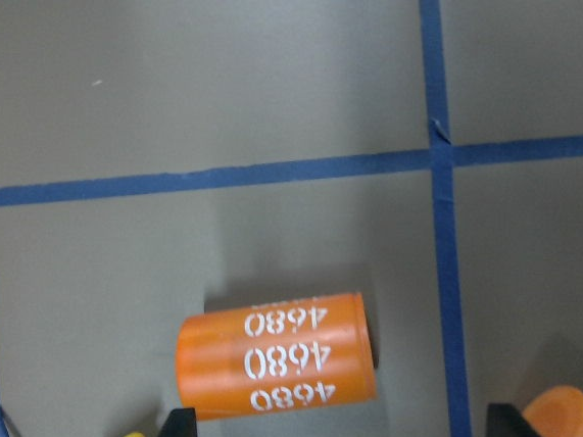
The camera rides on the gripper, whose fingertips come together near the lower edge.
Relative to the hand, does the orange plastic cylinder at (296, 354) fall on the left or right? Left
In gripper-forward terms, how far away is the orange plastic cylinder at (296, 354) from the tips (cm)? ~2.9 cm
